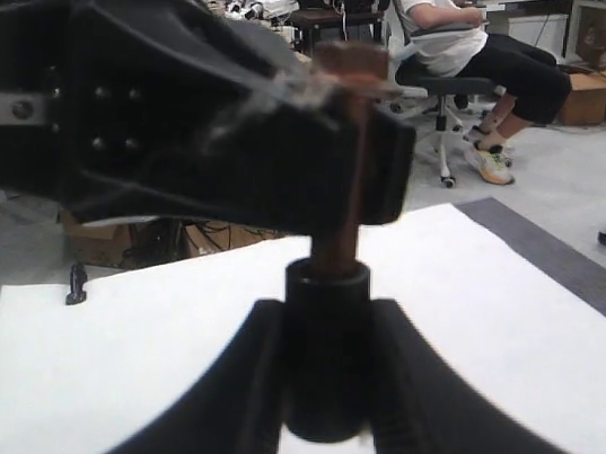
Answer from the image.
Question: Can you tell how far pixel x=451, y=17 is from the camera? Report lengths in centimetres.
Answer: 218.3 centimetres

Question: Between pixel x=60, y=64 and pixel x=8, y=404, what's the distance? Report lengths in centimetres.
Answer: 48.8 centimetres

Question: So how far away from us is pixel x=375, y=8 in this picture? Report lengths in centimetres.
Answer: 197.6 centimetres

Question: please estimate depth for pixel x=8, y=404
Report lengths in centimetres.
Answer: 52.7 centimetres

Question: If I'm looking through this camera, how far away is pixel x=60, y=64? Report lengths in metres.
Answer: 0.133 metres

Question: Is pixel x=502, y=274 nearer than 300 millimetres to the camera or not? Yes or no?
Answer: No

